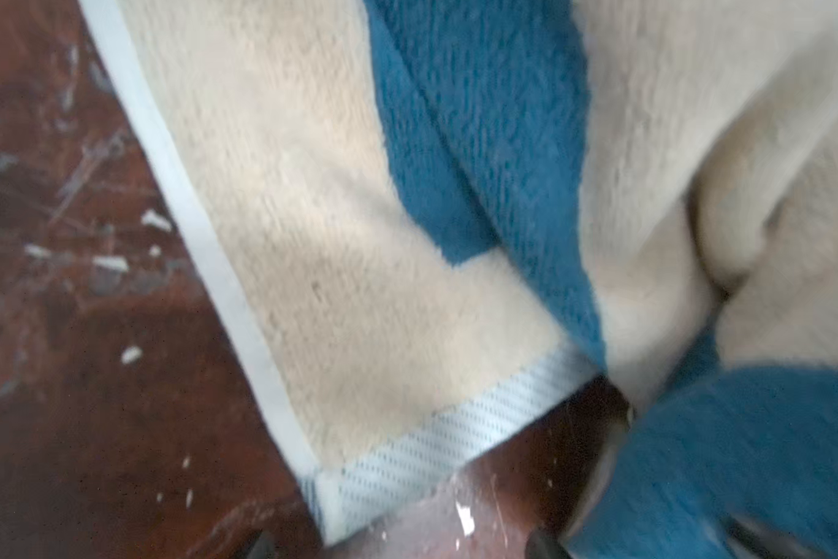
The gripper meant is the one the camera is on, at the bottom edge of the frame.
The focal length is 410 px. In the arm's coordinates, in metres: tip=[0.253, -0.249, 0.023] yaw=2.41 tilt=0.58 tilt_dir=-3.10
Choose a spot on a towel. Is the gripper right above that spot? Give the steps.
Towel: at (485, 160)
Going straight down, the gripper lands at: (368, 520)
Gap right in the image ≈ 0.018 m
Gap up in the image ≈ 0.083 m
Image right, in the arm's axes = (cos(yaw), sin(yaw)) = (cos(2.41), sin(2.41)) = (-0.744, 0.668)
Image up, in the arm's axes = (-sin(yaw), cos(yaw)) = (-0.668, -0.744)
Move = gap right × image right + gap up × image up = 0.018 × (-0.744, 0.668) + 0.083 × (-0.668, -0.744) = (-0.069, -0.050) m
Goal = tip + move = (0.253, -0.249) + (-0.069, -0.050) = (0.184, -0.299) m
Distance to move = √((-0.069)² + (-0.050)²) = 0.085 m
Lined up (within 0.02 m)? 0.085 ≥ 0.02, so no
